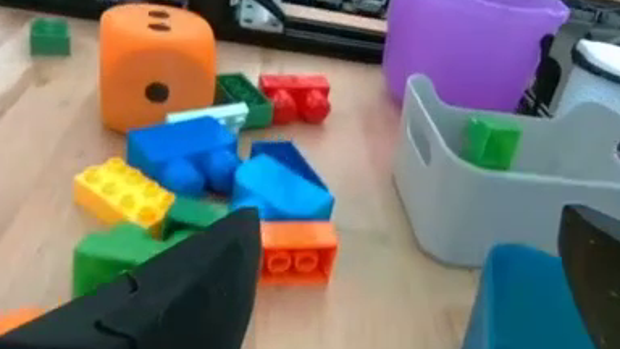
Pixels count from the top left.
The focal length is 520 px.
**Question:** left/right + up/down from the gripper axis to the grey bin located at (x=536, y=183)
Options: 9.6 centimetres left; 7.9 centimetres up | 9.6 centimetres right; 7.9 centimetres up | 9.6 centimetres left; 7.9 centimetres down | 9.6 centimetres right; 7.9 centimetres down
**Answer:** 9.6 centimetres right; 7.9 centimetres down

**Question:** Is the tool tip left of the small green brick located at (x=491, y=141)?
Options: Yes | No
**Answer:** Yes

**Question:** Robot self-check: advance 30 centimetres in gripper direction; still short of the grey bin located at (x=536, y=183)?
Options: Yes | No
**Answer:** No

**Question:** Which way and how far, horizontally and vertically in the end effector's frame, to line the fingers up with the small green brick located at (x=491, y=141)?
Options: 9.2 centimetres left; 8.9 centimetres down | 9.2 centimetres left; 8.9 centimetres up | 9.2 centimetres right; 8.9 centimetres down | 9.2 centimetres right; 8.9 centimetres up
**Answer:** 9.2 centimetres right; 8.9 centimetres down

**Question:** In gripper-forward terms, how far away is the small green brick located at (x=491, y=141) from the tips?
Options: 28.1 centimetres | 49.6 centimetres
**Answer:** 28.1 centimetres

